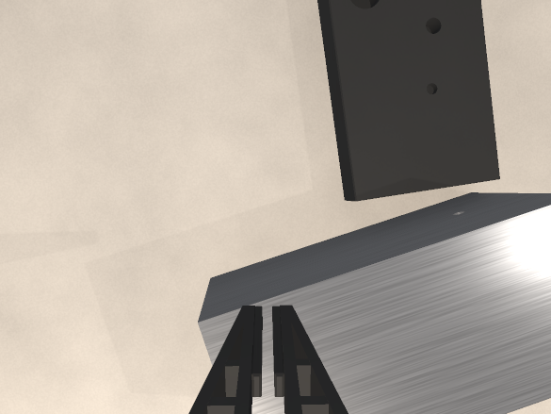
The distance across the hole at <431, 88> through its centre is 4 mm.
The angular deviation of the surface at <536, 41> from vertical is 90°.
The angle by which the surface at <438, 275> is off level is 0°.
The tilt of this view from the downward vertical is 5°.
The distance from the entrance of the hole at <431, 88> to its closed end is 3 mm.
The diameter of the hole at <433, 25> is 6 mm.
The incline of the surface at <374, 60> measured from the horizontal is 0°.
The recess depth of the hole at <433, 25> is 9 mm.
